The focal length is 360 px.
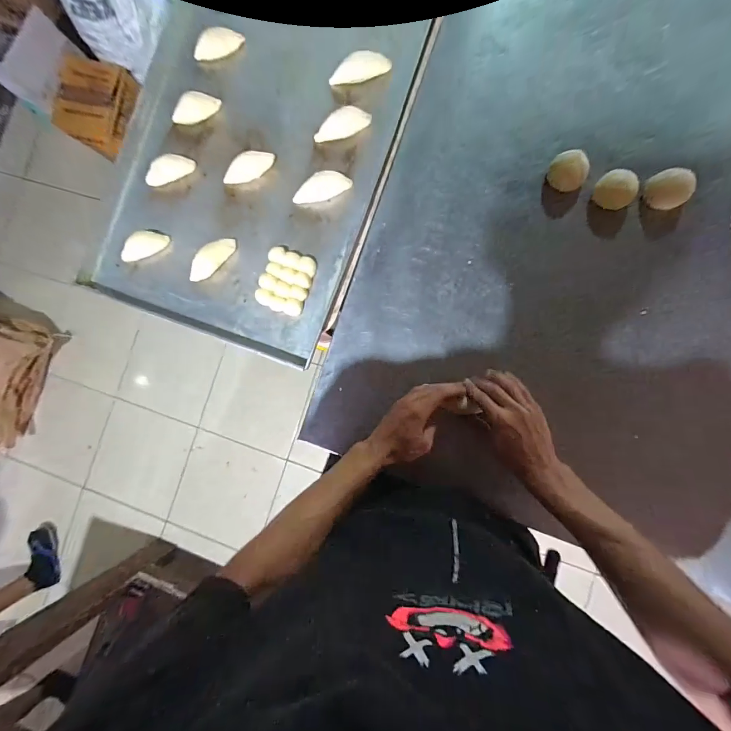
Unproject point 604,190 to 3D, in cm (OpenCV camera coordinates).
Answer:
(34.4, -25.2, 51.5)

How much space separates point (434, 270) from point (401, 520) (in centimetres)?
37.2

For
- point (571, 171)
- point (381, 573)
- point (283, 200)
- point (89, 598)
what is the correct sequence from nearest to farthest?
1. point (381, 573)
2. point (571, 171)
3. point (283, 200)
4. point (89, 598)

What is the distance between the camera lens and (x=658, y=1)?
53.8 centimetres

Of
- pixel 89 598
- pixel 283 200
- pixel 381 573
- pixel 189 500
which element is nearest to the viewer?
pixel 381 573

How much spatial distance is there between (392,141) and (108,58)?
4.783ft

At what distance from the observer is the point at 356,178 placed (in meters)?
0.60

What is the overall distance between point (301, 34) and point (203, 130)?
0.23 m

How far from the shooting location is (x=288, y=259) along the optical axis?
0.57 metres

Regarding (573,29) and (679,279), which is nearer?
(679,279)

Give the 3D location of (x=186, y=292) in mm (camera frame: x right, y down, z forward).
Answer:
(-311, -127, 622)

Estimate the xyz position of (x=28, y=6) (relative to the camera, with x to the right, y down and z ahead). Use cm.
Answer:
(-113.2, -120.7, 120.0)

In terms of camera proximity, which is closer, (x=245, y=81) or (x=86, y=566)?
(x=245, y=81)

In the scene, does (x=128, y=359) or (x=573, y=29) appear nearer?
(x=573, y=29)

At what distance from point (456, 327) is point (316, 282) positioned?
23.7cm

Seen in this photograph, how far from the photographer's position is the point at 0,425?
1.50 meters

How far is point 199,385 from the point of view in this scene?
78.94 inches

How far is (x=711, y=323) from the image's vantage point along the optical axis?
20.29 inches

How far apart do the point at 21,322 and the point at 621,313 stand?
2.05 metres

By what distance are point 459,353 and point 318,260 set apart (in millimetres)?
277

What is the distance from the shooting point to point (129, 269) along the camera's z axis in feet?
2.08

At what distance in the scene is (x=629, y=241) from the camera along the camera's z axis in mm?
527

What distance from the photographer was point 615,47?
547mm
